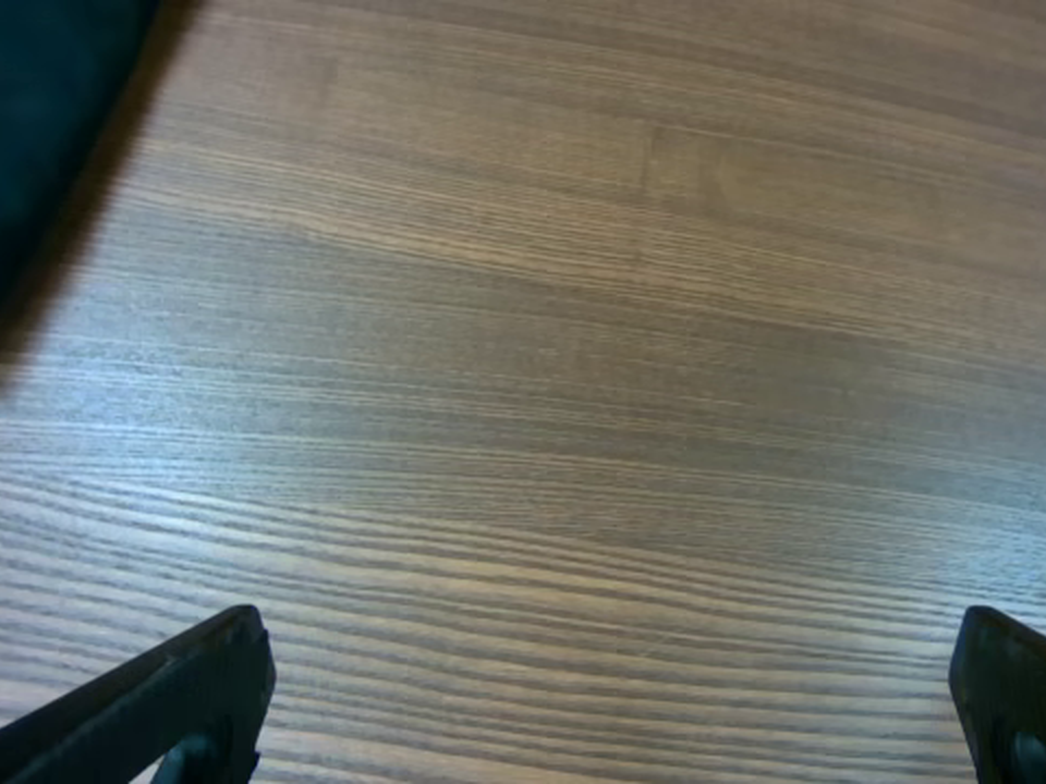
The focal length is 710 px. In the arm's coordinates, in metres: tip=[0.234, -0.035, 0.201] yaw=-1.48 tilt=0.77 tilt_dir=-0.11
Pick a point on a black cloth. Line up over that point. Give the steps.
Black cloth: at (29, 62)
Spot straight below the gripper: (519, 619)
Error right in the picture ≈ -0.210 m
Error up in the picture ≈ 0.216 m
Picture right, in the arm's axes = (cos(yaw), sin(yaw)) = (cos(-1.48), sin(-1.48)) = (0.091, -0.996)
Picture up, in the arm's axes = (-sin(yaw), cos(yaw)) = (0.996, 0.091)
Move = error right * picture right + error up * picture up = -0.210 * (0.091, -0.996) + 0.216 * (0.996, 0.091) = (0.196, 0.229) m
New position = tip + move = (0.234, -0.035) + (0.196, 0.229) = (0.430, 0.194) m
Distance to move = sqrt(0.196^2 + 0.229^2) = 0.301 m
Lined up already (within 0.02 m)? 0.301 >= 0.02, so no
